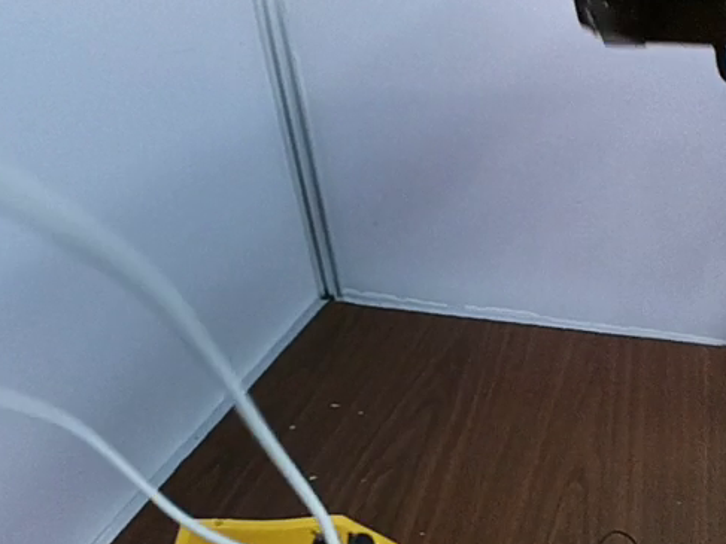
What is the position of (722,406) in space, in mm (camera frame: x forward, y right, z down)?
(466, 417, 148)

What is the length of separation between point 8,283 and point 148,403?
0.22 meters

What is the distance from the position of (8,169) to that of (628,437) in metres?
0.66

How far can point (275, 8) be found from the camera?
2.134ft

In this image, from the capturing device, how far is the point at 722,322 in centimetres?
59.9

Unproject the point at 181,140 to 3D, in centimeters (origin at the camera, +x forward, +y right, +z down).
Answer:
(55.4, -21.3, -15.7)

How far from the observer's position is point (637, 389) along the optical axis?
0.52 m

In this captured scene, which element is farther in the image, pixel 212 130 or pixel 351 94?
pixel 351 94

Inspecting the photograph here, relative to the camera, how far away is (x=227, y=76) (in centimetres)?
61.3

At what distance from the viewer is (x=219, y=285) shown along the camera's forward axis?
63.2cm

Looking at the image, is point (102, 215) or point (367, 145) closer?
point (102, 215)

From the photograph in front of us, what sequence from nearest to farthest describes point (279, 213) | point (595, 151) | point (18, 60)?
point (18, 60) < point (595, 151) < point (279, 213)

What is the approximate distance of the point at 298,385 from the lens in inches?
25.15

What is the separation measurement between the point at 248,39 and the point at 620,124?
0.51 meters

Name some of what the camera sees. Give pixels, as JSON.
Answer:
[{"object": "white cable", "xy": [237, 404]}]

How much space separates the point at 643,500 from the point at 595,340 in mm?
257

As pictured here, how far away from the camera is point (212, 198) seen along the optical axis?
24.06 inches

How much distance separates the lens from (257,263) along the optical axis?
2.289ft
